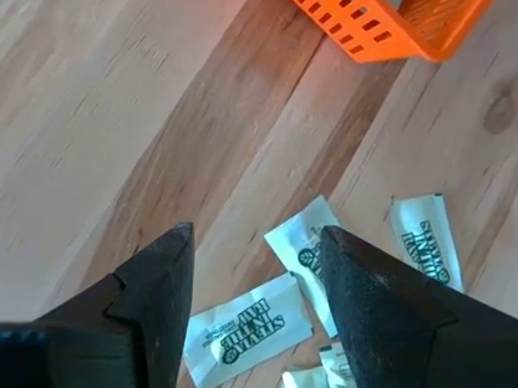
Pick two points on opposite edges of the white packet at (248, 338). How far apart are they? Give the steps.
Actual size ≈ 3.2 cm
Edge pixels: (230, 302), (260, 362)
Size in pixels = √((260 - 230)² + (362 - 302)²) = 67 px
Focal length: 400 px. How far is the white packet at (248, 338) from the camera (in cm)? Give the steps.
Distance from the camera = focal length × actual size / size in pixels = 400 × 3.2 / 67 = 19.1 cm
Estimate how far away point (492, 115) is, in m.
0.228
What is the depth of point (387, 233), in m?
0.209
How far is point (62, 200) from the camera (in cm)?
17.4
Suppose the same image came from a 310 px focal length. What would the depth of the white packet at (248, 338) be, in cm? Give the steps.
Distance from the camera = focal length × actual size / size in pixels = 310 × 3.2 / 67 = 14.8 cm
